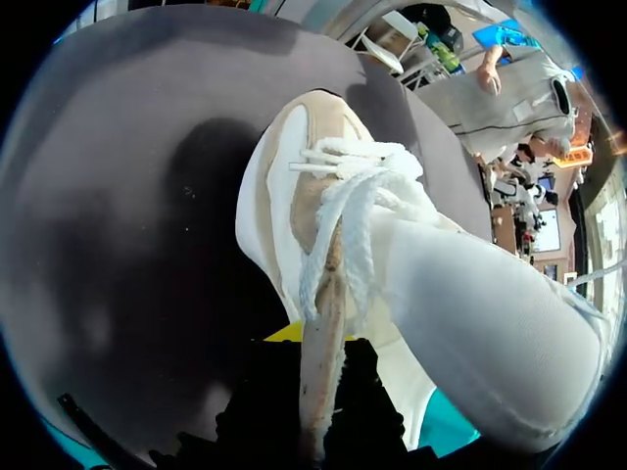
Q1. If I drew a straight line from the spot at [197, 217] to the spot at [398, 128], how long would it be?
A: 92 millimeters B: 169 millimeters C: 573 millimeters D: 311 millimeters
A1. D: 311 millimeters

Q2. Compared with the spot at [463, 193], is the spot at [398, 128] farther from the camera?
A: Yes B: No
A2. B: No

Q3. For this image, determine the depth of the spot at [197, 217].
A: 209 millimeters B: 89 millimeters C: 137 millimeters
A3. C: 137 millimeters

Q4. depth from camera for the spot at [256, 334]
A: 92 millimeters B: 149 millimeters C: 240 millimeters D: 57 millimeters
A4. B: 149 millimeters

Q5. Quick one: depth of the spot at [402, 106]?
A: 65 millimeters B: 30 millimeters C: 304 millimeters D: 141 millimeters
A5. C: 304 millimeters

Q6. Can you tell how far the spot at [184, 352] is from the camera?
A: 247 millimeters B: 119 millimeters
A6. B: 119 millimeters

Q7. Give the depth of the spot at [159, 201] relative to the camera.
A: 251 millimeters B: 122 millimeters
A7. B: 122 millimeters

